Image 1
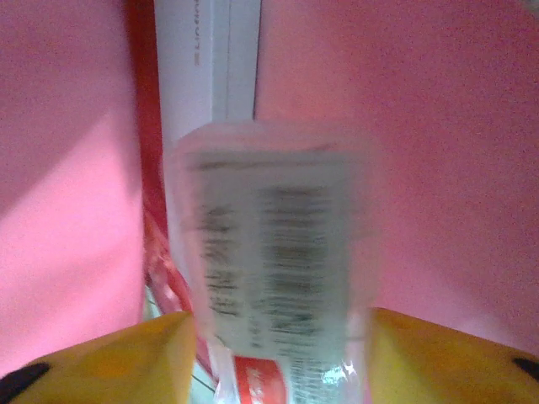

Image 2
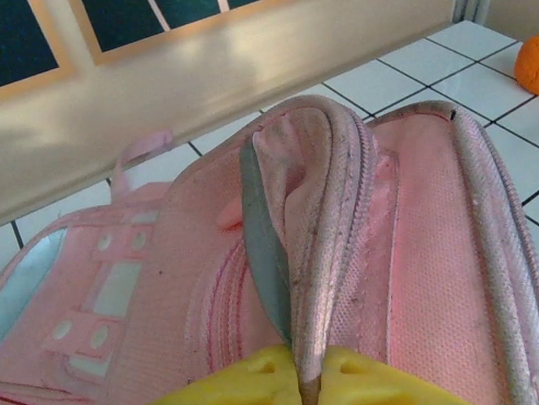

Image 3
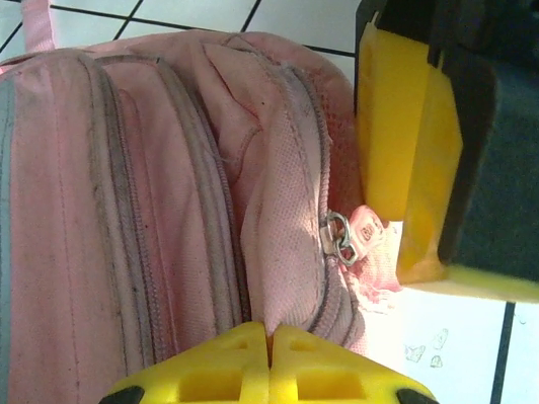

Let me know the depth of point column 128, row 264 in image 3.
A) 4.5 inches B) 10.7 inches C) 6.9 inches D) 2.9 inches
A)
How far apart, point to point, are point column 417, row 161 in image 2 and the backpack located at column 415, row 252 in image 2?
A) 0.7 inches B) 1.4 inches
B)
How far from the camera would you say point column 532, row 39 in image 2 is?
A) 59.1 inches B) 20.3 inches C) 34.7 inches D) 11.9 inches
B)
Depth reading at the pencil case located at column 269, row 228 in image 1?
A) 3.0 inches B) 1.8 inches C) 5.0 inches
A)
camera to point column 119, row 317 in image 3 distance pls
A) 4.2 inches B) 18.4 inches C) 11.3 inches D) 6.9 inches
A)
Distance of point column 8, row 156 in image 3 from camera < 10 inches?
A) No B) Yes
B)
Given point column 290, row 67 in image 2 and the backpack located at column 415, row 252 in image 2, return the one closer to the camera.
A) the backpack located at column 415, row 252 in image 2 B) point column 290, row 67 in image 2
A)
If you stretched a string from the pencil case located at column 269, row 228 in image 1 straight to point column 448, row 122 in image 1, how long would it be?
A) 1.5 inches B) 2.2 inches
B)
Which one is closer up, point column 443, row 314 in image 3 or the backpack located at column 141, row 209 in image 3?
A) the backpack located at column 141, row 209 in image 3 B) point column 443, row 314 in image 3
A)
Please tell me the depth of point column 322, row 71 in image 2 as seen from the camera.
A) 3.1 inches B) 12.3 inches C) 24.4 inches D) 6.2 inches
C)
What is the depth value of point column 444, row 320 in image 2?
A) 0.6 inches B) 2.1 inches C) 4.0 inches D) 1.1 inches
C)
